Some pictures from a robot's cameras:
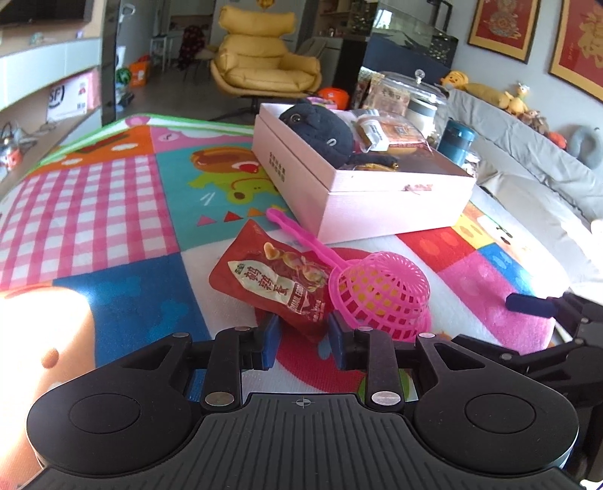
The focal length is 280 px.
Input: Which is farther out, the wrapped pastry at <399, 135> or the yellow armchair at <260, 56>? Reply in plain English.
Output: Comparing the yellow armchair at <260, 56> and the wrapped pastry at <399, 135>, the more distant object is the yellow armchair.
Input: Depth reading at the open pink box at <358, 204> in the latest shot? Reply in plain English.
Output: The estimated depth of the open pink box at <358, 204> in the latest shot from the camera is 21.9 cm.
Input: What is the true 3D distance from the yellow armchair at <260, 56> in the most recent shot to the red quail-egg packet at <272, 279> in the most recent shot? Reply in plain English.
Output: The distance of the yellow armchair at <260, 56> in the most recent shot from the red quail-egg packet at <272, 279> in the most recent shot is about 224.9 cm.
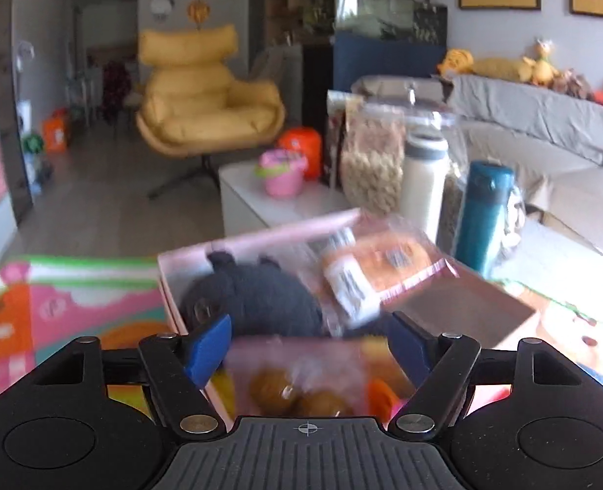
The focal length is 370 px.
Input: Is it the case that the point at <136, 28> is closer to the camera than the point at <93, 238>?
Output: No
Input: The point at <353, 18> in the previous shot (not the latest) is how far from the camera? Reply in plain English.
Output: Along the camera's viewing axis, the point at <353, 18> in the previous shot (not the latest) is 181.3 cm out.
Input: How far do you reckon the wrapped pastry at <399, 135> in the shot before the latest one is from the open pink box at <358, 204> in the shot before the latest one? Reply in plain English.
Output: In the real scene, the wrapped pastry at <399, 135> in the shot before the latest one and the open pink box at <358, 204> in the shot before the latest one are separated by 14.2 cm, point to point.
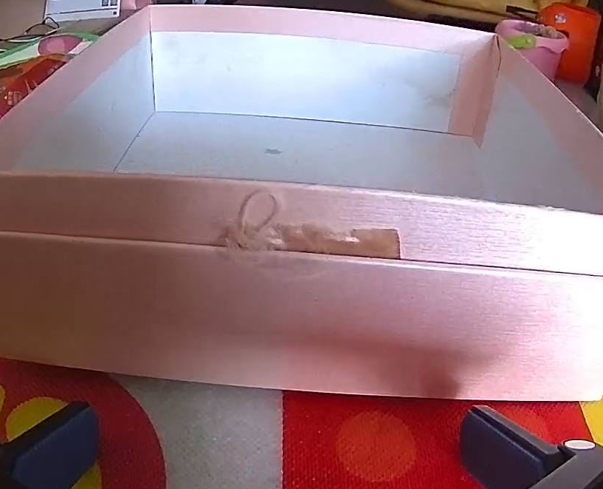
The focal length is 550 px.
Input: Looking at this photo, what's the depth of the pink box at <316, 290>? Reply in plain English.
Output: In this image, the depth of the pink box at <316, 290> is roughly 13.6 cm.
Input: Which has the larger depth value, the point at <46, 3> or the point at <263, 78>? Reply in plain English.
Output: Of the point at <46, 3> and the point at <263, 78>, the one with the larger depth is the point at <46, 3>.
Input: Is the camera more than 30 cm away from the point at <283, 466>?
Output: No
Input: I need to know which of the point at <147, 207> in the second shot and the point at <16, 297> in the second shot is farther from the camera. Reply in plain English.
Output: Of the point at <147, 207> in the second shot and the point at <16, 297> in the second shot, the one sitting further away is the point at <147, 207> in the second shot.
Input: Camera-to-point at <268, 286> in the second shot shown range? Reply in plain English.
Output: Seen from the camera, the point at <268, 286> in the second shot shown lies at a depth of 21.2 cm.
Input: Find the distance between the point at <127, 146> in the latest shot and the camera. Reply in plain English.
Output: From where the picture was taken, the point at <127, 146> in the latest shot is about 26.6 cm away.
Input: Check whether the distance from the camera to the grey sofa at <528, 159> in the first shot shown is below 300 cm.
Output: Yes
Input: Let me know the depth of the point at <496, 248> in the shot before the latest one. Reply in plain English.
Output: The point at <496, 248> in the shot before the latest one sits 45.3 cm from the camera.
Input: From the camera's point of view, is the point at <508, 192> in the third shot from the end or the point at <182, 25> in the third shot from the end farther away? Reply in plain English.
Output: Ranking the point at <182, 25> in the third shot from the end and the point at <508, 192> in the third shot from the end by depth, the farther comes out as the point at <182, 25> in the third shot from the end.
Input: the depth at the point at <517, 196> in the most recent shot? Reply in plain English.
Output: Relative to the camera, the point at <517, 196> in the most recent shot sits at a depth of 23.4 cm.
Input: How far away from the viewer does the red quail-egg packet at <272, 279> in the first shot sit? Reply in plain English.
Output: The estimated depth of the red quail-egg packet at <272, 279> in the first shot from the camera is 15.4 cm.
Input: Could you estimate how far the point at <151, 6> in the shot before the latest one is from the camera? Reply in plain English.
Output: The point at <151, 6> in the shot before the latest one appears at a camera distance of 410.1 cm.
